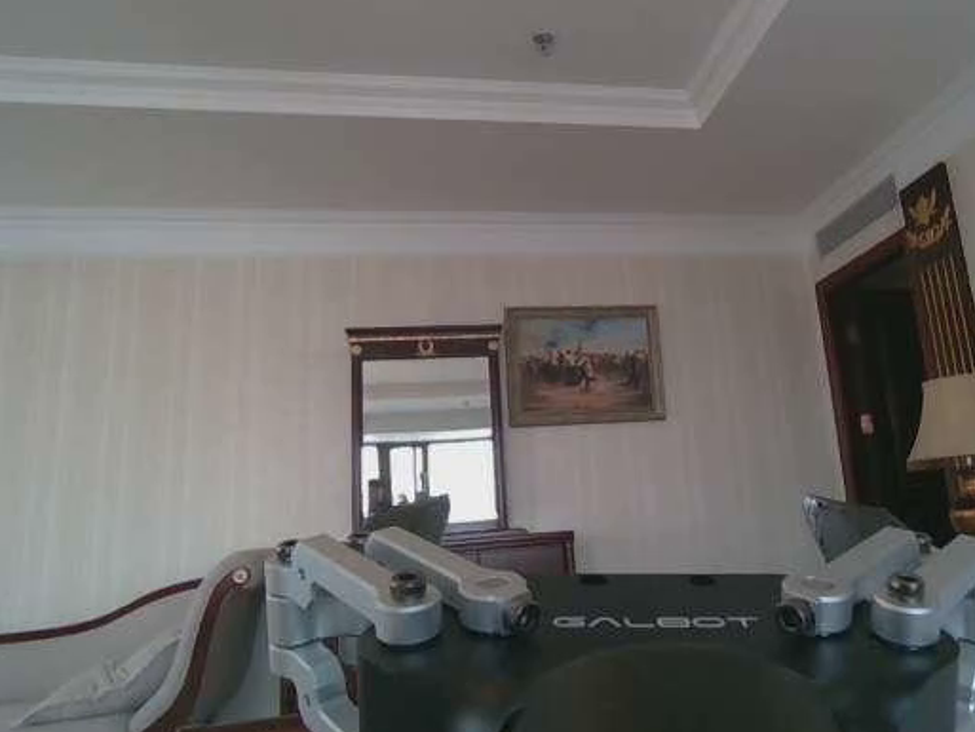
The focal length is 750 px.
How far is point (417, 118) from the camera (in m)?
2.844
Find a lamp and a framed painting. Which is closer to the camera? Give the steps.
Lamp: pixel (968, 424), depth ≈ 260.3 cm
Framed painting: pixel (582, 362), depth ≈ 377.4 cm
Depths: 260.3 < 377.4
Closer: lamp
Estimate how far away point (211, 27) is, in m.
2.432
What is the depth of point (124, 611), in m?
3.001
